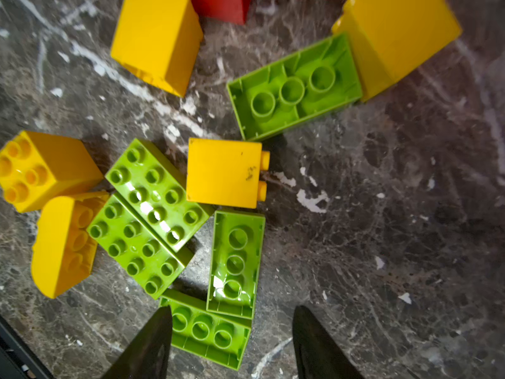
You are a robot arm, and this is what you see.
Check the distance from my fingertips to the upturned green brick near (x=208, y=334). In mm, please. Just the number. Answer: 66
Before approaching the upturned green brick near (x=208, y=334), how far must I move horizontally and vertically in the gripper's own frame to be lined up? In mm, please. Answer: left by 16 / down by 58
